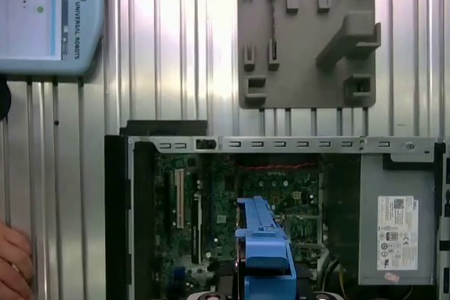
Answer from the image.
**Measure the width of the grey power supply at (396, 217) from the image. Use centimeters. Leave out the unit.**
7.9

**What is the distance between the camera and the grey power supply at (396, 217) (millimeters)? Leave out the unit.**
323

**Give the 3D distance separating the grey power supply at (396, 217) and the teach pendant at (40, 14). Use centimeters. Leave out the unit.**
54.1

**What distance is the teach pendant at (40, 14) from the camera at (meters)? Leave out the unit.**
0.446

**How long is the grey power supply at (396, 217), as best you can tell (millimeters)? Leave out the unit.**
118

